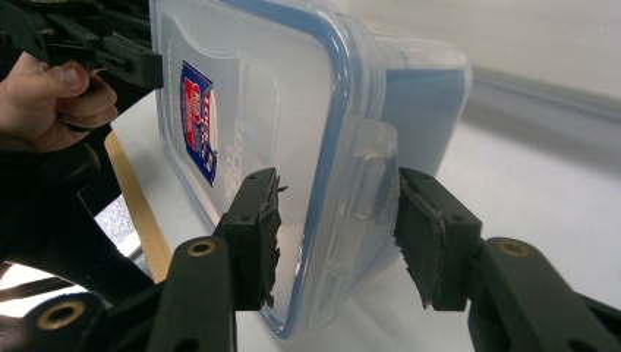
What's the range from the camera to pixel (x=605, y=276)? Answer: The depth is 5.9 inches.
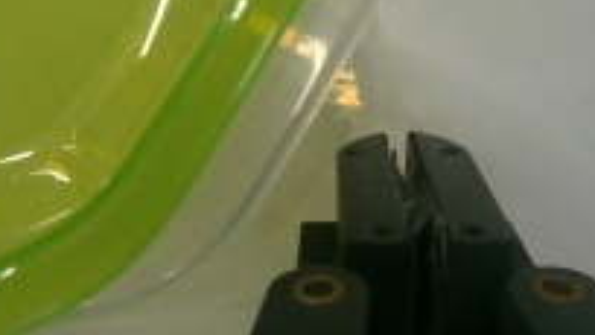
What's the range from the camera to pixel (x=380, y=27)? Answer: The depth is 4.8 inches.
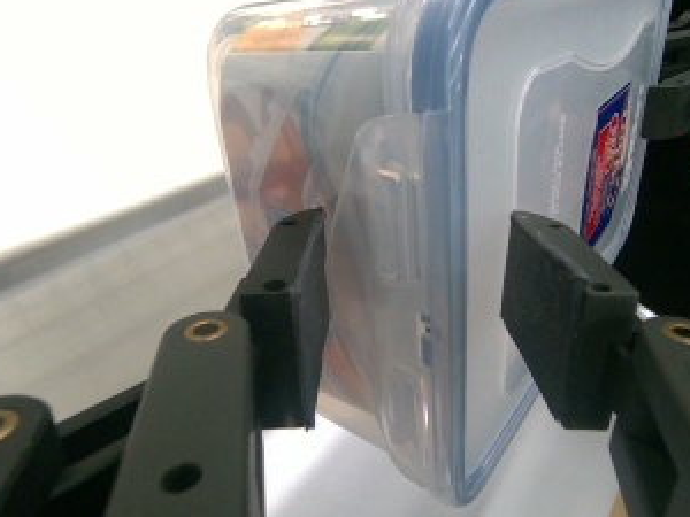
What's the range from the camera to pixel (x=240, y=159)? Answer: The depth is 6.5 inches.
